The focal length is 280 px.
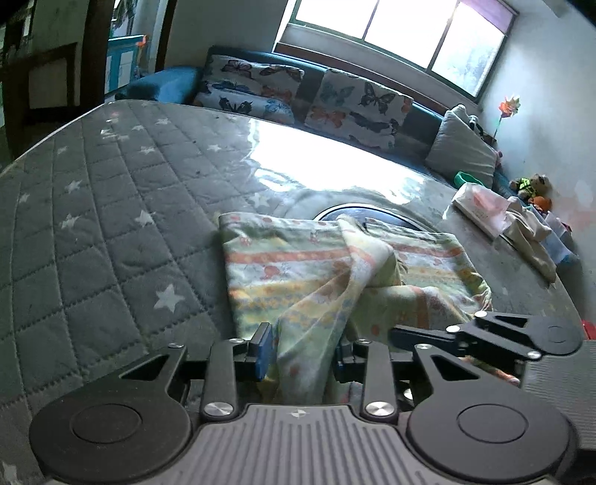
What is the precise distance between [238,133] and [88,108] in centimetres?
241.3

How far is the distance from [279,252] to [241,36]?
6.270 feet

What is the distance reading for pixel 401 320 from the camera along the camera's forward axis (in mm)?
177

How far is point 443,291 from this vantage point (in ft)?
0.983

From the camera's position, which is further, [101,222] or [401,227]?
[401,227]

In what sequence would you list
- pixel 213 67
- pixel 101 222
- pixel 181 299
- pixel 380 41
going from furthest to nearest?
pixel 380 41, pixel 213 67, pixel 101 222, pixel 181 299

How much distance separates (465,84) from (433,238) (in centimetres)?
290.5

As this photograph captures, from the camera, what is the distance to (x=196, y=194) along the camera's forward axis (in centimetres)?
28.9

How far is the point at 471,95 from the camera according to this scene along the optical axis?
2.096m

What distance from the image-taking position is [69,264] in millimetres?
179

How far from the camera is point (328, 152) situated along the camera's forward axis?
0.475 m

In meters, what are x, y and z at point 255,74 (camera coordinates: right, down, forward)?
(-0.268, -1.134, 1.382)

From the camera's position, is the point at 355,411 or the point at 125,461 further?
the point at 355,411

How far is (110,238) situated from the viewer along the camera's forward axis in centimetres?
21.3

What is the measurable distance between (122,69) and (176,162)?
10.711 feet

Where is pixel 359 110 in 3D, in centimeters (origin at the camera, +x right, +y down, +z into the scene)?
(37.5, -95.8, 153.4)

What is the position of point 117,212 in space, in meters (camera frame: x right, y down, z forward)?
(-0.185, -0.051, 0.236)

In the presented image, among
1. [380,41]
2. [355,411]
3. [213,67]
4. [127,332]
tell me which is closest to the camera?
[355,411]

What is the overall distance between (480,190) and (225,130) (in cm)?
50.8

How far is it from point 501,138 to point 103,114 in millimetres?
2772

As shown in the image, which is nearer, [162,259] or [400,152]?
[162,259]

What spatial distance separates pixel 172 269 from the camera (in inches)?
8.42

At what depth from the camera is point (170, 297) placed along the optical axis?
7.72 inches
